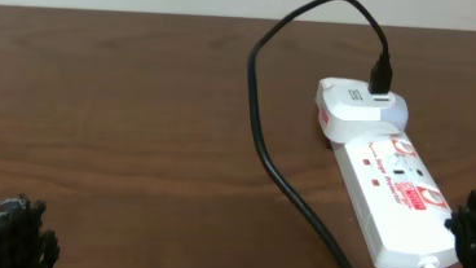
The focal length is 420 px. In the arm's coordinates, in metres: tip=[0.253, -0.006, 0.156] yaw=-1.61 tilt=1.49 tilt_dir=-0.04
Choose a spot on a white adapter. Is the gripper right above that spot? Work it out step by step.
White adapter: at (400, 202)
Where the gripper would land: below the picture
Error right in the picture ≈ 0.120 m
Error up in the picture ≈ 0.152 m
Picture right, in the arm's axes = (cos(yaw), sin(yaw)) = (cos(-1.61), sin(-1.61)) = (-0.039, -0.999)
Picture up, in the arm's axes = (-sin(yaw), cos(yaw)) = (0.999, -0.039)
Move = error right × picture right + error up × picture up = 0.120 × (-0.039, -0.999) + 0.152 × (0.999, -0.039) = (0.147, -0.126) m
Goal = tip + move = (0.253, -0.006) + (0.147, -0.126) = (0.400, -0.132) m
Distance to move = √(0.147² + (-0.126)²) = 0.194 m
Lined up (within 0.02 m)? 0.194 ≥ 0.02, so no
